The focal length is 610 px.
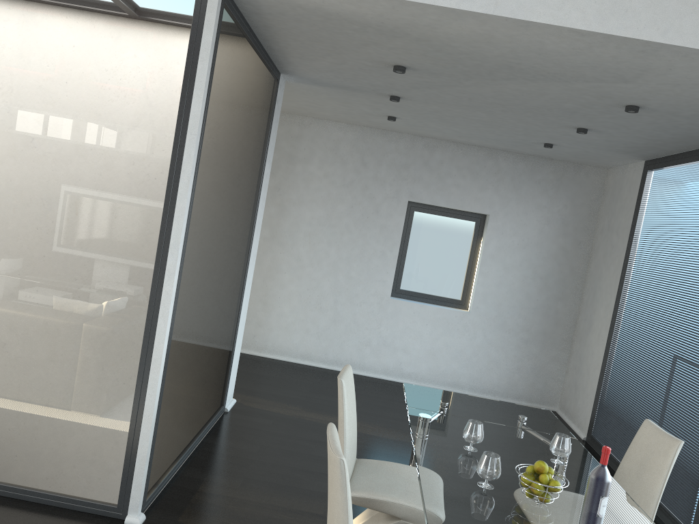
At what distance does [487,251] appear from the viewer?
6619mm

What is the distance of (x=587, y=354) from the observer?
6.14 m

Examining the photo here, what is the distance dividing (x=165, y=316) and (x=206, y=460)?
4.52 ft

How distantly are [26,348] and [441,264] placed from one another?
4.68 m

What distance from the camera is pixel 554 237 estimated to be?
6577 millimetres

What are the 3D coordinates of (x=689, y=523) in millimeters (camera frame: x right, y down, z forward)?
(2212, 1705, 3943)

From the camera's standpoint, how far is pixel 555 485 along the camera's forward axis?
231 centimetres

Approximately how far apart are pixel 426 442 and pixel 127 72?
89.3 inches

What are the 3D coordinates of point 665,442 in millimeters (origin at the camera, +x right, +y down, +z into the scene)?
(1498, 856, 2872)

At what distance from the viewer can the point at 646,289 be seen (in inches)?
202

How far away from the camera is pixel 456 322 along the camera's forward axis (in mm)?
6684

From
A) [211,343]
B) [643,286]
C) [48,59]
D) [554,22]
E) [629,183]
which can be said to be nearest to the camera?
[554,22]

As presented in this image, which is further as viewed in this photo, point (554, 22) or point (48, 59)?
point (48, 59)

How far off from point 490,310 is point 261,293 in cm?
254

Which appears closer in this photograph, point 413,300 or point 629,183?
point 629,183

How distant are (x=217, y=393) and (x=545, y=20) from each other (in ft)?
10.8

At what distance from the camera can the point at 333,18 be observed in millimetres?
3114

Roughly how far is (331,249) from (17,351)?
13.1 feet

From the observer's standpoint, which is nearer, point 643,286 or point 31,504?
point 31,504

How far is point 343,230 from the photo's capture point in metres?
6.67

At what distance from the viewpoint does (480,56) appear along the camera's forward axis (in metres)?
3.33

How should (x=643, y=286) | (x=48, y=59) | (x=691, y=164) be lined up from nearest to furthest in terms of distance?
(x=48, y=59), (x=691, y=164), (x=643, y=286)

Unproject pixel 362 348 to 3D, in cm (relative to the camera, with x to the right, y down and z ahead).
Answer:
(14, 96, 675)
